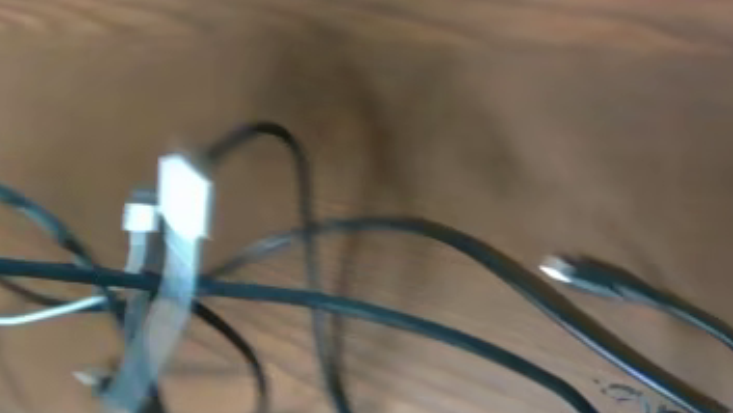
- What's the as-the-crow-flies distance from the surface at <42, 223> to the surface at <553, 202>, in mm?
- Approximately 322 millimeters.
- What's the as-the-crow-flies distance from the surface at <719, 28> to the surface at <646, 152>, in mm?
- Approximately 56 millimeters.
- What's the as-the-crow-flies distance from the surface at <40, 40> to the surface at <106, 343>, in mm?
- Approximately 266 millimeters.
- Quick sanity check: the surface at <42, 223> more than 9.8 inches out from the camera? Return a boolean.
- true
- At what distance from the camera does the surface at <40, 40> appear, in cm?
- Roughly 49.7 centimeters.
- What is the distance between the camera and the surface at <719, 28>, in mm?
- The depth is 282 millimeters.
